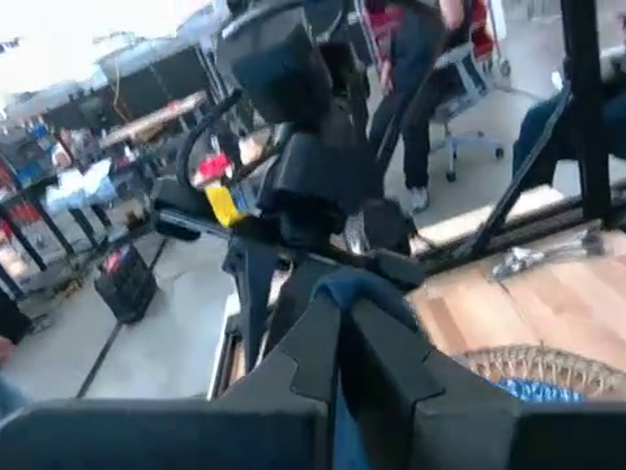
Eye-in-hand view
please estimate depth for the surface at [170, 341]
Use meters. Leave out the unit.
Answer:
2.508
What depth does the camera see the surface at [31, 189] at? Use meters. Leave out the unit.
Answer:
3.720
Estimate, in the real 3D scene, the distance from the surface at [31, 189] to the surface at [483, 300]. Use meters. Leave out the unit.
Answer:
4.154
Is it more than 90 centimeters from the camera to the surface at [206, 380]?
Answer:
yes
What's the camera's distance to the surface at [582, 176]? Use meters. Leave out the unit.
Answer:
0.723
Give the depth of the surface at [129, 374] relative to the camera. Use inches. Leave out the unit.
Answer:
93.2
